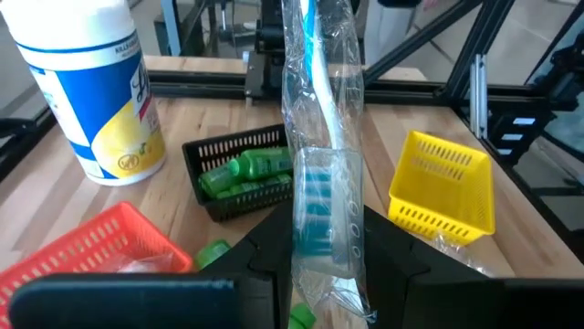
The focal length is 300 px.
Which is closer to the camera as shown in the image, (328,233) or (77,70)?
(328,233)

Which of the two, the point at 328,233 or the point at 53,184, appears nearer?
the point at 328,233

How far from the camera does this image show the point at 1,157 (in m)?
0.396

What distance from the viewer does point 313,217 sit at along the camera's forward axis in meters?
0.086

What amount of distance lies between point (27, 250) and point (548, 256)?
607mm

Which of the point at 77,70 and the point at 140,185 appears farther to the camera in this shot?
the point at 140,185

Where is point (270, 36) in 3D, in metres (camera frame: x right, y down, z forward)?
(-0.040, -0.218, 0.490)

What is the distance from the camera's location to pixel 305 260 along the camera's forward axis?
86mm

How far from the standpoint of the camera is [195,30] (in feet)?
6.809

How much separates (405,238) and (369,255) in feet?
0.037

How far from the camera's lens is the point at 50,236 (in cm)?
33.3

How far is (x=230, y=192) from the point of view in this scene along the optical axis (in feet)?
1.222

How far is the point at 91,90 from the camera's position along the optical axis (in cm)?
30.3

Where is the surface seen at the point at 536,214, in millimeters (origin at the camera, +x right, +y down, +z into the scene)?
(342, 67, 413)

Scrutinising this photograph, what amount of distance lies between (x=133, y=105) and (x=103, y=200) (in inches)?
5.24

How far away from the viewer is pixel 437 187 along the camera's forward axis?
0.437m

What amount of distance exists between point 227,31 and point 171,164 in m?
2.568

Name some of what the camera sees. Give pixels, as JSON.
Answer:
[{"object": "clear-wrapped toothbrush", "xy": [319, 137]}]
